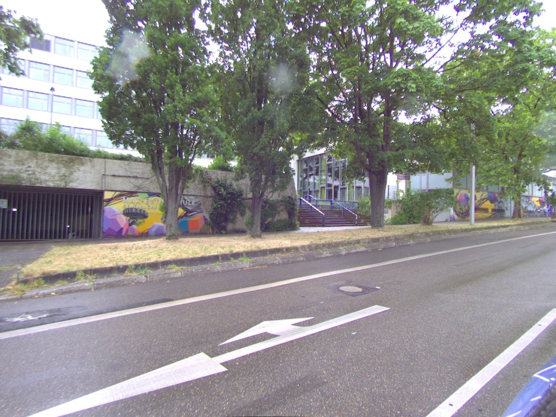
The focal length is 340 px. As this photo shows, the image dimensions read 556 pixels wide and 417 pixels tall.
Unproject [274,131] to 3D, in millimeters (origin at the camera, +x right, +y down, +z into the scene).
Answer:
(-117, -2399, 11136)

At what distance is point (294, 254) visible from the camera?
32.5ft

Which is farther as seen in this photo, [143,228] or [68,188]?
[143,228]

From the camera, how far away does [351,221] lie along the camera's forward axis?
29.6 metres

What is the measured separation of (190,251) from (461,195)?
3259cm

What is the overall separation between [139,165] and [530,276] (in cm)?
1683

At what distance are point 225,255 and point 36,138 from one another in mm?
13124

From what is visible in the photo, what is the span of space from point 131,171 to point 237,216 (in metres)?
6.46

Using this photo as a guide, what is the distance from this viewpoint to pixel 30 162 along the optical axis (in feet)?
50.2

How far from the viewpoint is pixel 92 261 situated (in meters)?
7.59

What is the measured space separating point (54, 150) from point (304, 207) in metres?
19.2

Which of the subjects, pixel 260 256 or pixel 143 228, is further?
pixel 143 228

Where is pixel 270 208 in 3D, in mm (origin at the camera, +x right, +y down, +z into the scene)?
(-515, 9, 22094)

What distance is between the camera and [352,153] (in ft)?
75.1

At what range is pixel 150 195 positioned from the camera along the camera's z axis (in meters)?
18.1

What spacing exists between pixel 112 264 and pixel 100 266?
304 millimetres

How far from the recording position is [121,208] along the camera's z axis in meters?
17.3

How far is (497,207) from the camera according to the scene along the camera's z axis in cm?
3761

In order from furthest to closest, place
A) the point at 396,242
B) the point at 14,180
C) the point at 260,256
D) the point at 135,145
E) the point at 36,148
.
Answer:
1. the point at 36,148
2. the point at 14,180
3. the point at 396,242
4. the point at 135,145
5. the point at 260,256

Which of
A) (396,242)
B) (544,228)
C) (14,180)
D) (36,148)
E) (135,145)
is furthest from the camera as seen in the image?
(544,228)

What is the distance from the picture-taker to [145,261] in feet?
24.7

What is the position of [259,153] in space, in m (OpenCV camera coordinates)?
(-0.60, -1.74, 11.27)
